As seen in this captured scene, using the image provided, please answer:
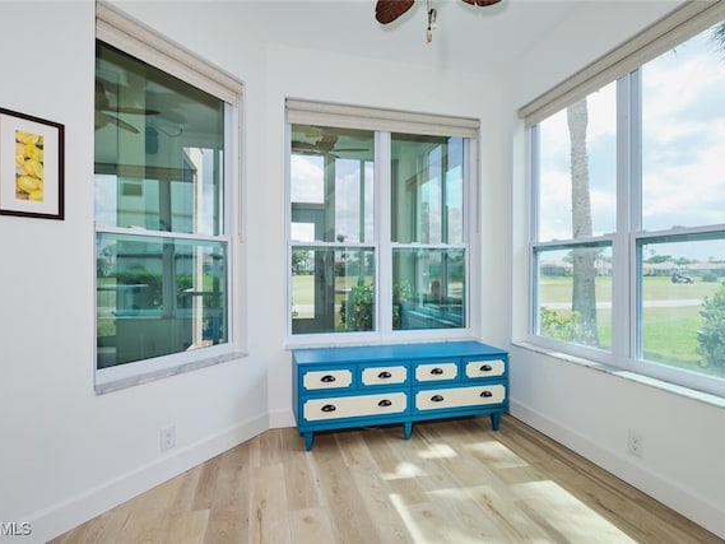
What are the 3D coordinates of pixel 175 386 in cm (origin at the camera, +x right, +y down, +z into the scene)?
(-109, 67, 218)

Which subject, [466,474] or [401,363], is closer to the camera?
[466,474]

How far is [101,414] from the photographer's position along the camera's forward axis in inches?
72.2

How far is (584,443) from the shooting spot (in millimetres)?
2462

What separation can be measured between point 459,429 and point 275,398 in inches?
55.4

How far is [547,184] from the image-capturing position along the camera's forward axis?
304 centimetres

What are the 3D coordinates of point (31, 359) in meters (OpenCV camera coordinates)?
(-1.43, 0.38, 1.59)

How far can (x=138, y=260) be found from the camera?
2161mm

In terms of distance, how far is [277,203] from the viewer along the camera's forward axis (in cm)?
284

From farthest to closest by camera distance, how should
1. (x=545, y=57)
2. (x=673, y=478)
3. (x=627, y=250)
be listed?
(x=545, y=57) → (x=627, y=250) → (x=673, y=478)

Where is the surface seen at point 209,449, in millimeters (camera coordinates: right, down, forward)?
(-970, 1120, 2369)

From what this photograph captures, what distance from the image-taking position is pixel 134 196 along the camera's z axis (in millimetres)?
2133

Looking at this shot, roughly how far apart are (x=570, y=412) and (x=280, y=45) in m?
3.33

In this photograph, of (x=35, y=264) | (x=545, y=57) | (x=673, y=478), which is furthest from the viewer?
(x=545, y=57)

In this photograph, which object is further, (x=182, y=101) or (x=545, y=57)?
(x=545, y=57)

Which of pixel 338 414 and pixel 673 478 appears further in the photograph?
pixel 338 414

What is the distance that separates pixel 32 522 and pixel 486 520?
2.02 metres

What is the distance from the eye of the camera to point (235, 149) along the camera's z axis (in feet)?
8.83

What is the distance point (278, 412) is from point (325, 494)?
3.17 feet

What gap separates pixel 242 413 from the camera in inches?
103

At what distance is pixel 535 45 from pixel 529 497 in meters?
3.04

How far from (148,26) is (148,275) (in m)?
1.38

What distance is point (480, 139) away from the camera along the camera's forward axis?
3.34 metres
